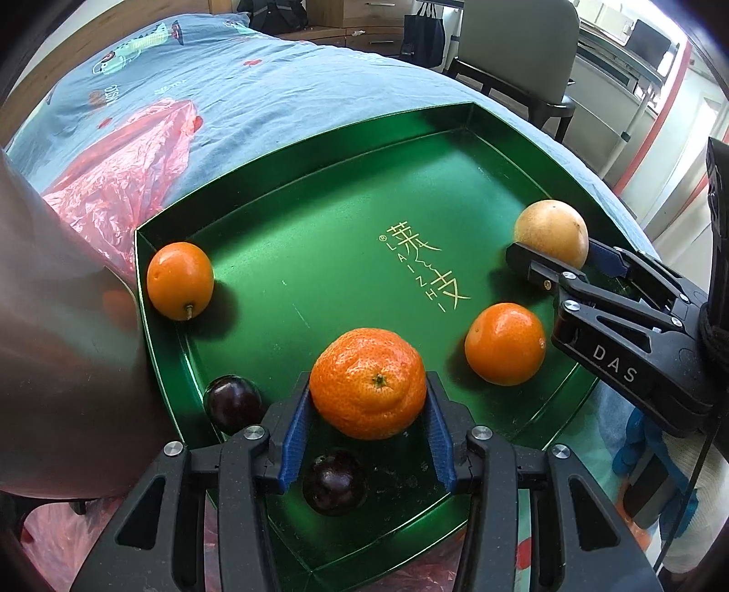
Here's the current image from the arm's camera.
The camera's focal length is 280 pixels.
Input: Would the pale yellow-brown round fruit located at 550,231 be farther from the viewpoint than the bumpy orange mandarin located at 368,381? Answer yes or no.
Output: yes
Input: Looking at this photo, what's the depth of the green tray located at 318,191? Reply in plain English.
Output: The green tray located at 318,191 has a depth from the camera of 176 mm.
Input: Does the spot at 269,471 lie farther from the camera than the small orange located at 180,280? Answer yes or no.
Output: no
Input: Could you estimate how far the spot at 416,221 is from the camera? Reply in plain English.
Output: Looking through the camera, the spot at 416,221 is about 168 mm away.
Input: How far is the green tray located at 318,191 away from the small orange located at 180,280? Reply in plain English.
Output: The straight-line distance between the green tray located at 318,191 and the small orange located at 180,280 is 107 mm.
